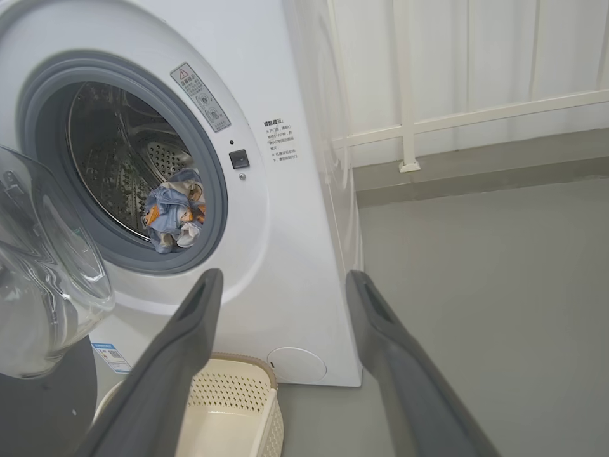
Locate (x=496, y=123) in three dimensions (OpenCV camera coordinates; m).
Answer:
(0.700, -0.383, 1.232)

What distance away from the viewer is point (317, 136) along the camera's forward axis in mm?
366

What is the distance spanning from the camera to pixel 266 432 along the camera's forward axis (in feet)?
1.30

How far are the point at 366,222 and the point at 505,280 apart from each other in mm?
470

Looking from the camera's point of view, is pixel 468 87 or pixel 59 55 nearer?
pixel 59 55

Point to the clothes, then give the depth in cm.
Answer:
[174,209], 49.9 cm

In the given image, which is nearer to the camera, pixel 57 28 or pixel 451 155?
pixel 57 28

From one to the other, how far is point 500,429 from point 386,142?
1028 millimetres

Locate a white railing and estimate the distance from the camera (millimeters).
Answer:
[504,112], 1100 millimeters

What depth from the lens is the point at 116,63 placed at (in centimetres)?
35.2

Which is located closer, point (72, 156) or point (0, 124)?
point (0, 124)

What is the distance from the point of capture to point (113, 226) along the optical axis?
55.3 centimetres

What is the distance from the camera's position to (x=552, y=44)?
102.0 centimetres

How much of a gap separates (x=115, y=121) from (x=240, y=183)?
535 mm

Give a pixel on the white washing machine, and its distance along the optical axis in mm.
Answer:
(281,77), 321 mm

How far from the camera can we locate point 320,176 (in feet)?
1.22

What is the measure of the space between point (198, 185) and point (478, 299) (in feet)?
2.11

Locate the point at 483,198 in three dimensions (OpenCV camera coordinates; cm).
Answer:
(58.6, -9.4, 108.8)

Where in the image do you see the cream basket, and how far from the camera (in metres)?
(243, 406), 0.562 metres

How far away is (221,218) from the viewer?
0.43m

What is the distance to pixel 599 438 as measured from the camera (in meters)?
0.43
